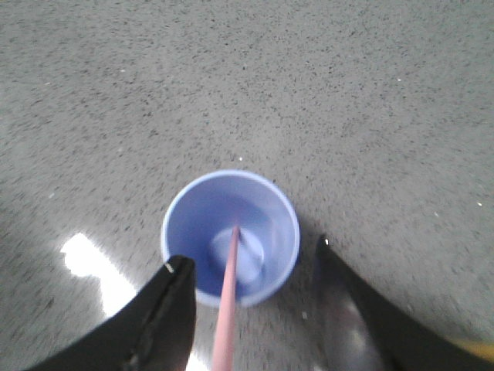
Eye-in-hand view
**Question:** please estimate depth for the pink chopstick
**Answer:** 0.167 m

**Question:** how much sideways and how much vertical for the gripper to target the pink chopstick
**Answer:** 0.012 m left; 0.054 m down

